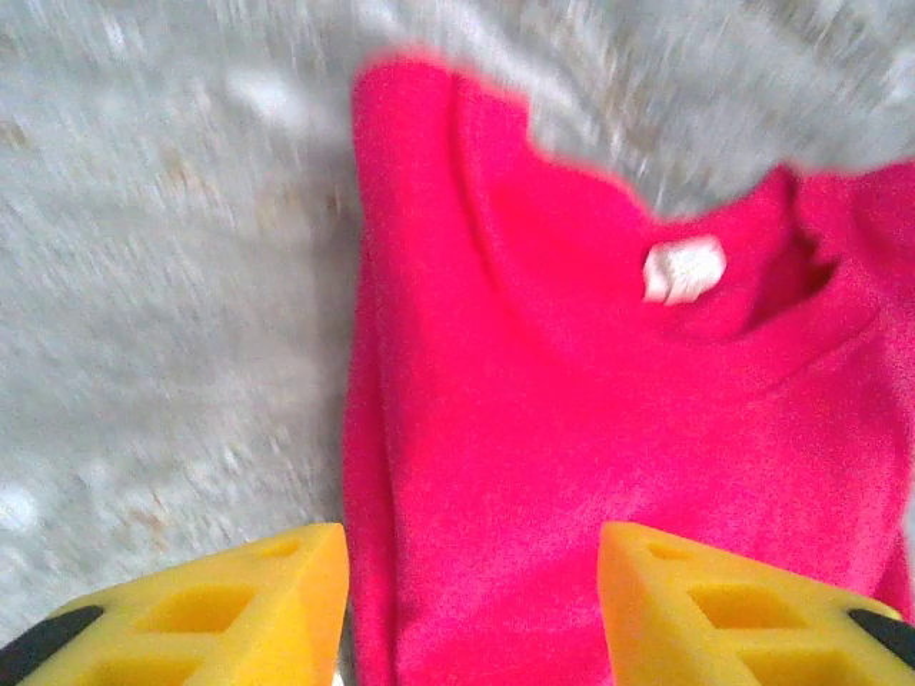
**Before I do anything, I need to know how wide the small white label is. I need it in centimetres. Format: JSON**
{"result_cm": 2.1}

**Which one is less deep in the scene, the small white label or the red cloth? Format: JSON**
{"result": "red cloth"}

